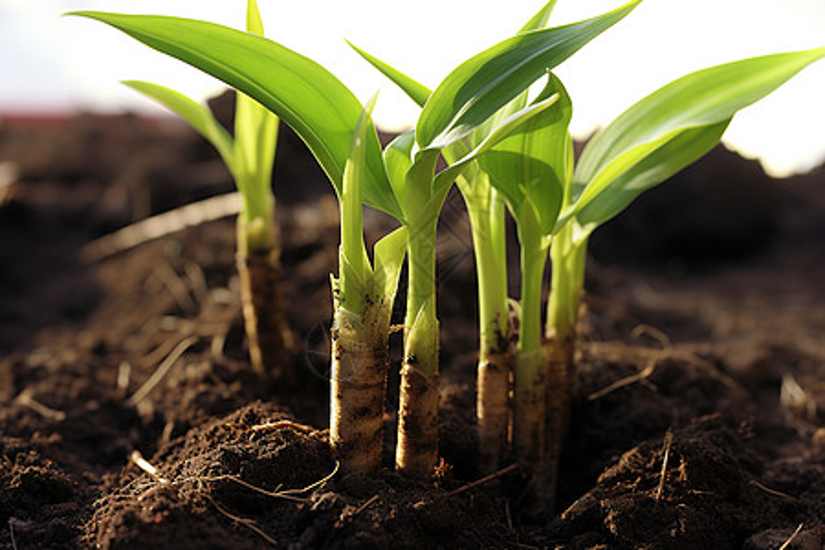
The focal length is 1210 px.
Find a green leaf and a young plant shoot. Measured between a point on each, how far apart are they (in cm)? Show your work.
Green leaf: pixel (270, 88), depth ~ 49.7 cm
Young plant shoot: pixel (534, 224), depth ~ 53.9 cm
Offset in the image plane ~ 12.5 cm
Depth offset = 53.9 - 49.7 = 4.2 cm
Distance = sqrt(offset in the image plane**2 + depth offset**2) = sqrt(12.5**2 + 4.2**2) = 13.2 cm
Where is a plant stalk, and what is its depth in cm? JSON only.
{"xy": [532, 354], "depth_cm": 55.6}
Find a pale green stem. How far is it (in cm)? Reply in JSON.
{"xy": [490, 266], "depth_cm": 53.8}
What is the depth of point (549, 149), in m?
0.519
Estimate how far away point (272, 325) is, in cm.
68.3
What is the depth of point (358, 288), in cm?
50.4
